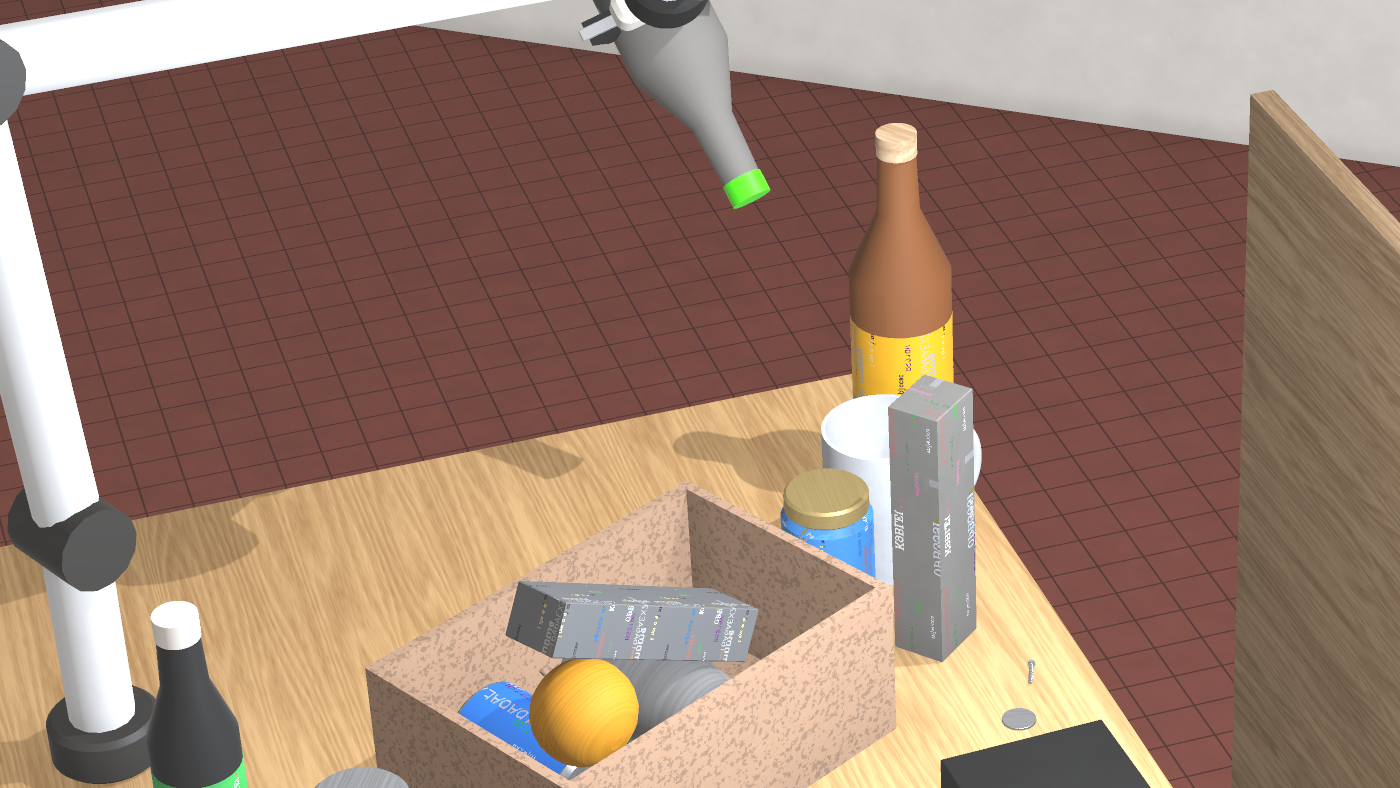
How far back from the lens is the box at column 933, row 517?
266 cm
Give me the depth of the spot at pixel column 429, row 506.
293 cm
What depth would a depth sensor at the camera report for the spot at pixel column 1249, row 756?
336 cm
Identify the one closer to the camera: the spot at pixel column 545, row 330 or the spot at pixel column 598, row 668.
the spot at pixel column 598, row 668
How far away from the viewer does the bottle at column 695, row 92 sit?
277 cm
